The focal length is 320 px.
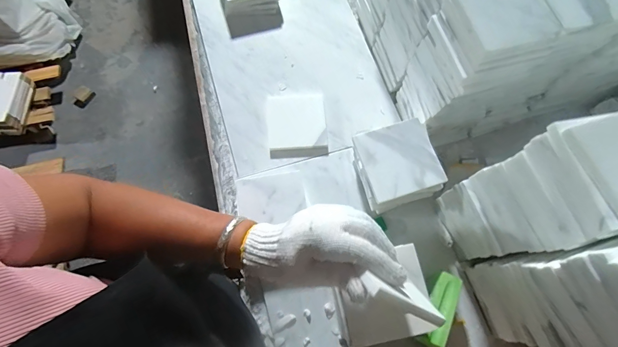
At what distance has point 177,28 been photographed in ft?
5.084

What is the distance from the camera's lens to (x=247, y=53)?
2.067 feet

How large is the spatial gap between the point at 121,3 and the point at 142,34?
20.5 cm

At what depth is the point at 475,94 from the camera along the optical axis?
0.435 m

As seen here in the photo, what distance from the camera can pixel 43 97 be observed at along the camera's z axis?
138.2 centimetres

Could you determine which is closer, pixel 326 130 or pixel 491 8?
pixel 491 8

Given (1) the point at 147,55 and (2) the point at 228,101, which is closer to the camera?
(2) the point at 228,101

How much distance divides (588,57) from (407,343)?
1.537 feet

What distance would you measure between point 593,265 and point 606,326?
0.058 meters

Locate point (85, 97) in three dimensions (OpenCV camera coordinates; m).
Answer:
(-1.024, -0.350, 1.467)

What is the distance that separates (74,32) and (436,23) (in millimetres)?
1726

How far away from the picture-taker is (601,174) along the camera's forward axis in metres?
0.264

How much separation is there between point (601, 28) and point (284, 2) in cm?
50.9

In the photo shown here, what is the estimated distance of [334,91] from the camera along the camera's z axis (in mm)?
599

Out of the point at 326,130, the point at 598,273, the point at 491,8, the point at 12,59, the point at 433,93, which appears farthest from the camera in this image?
the point at 12,59

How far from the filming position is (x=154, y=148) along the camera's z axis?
4.908 feet

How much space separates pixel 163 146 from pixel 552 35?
1526mm

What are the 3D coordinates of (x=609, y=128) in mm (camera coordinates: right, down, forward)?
(258, -39, 275)

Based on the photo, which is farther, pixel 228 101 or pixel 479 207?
pixel 228 101

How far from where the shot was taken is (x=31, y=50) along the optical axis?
4.428ft

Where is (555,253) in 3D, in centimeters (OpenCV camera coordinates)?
(24.6, 8.0, 31.9)

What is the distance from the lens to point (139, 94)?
4.927 feet

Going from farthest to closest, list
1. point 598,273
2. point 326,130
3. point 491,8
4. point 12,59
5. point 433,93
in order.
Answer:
point 12,59
point 326,130
point 433,93
point 491,8
point 598,273
